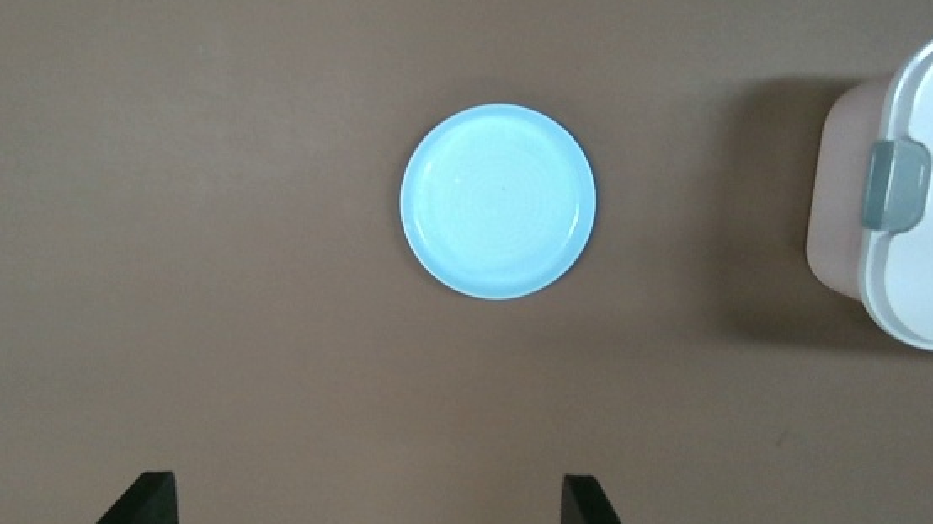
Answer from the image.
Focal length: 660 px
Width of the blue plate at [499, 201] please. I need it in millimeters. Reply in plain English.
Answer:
For the blue plate at [499, 201], the width is 188 millimeters.
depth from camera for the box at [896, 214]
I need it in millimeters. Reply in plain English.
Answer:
The box at [896, 214] is at a depth of 466 millimeters.
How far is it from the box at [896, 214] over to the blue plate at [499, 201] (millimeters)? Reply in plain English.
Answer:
The 3D distance between the box at [896, 214] and the blue plate at [499, 201] comes to 315 millimeters.
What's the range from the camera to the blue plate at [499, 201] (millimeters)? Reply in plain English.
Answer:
The camera is separated from the blue plate at [499, 201] by 635 millimeters.
